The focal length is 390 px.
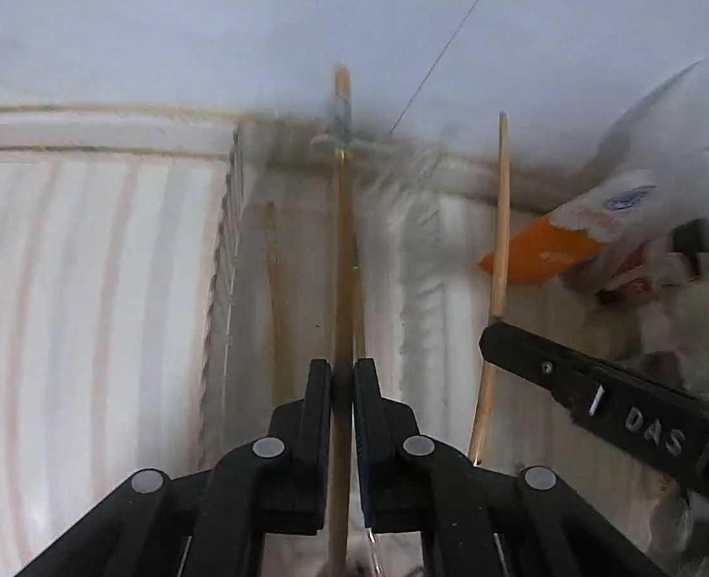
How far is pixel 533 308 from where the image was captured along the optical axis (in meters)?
0.371

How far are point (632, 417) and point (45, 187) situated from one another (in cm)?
41.2

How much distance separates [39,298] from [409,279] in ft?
1.024

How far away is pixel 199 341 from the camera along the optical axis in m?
0.267

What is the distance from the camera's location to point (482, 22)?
18.0cm

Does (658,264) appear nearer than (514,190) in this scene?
Yes

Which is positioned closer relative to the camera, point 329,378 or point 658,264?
point 329,378

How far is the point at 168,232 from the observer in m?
0.279

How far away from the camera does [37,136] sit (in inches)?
9.26

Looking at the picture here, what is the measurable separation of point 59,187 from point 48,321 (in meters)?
0.117

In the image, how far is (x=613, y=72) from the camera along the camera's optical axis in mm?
196

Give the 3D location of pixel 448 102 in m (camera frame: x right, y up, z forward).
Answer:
(0.070, 0.135, 0.254)

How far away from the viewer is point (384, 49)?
8.23 inches

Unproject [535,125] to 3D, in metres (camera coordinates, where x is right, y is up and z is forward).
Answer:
(0.147, 0.128, 0.267)

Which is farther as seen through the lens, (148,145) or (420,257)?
(420,257)

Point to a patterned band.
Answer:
(343, 114)

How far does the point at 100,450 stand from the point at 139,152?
9.61 inches

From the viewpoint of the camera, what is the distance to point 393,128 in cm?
28.5

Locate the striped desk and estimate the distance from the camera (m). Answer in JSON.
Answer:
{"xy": [67, 294], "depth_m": 0.240}
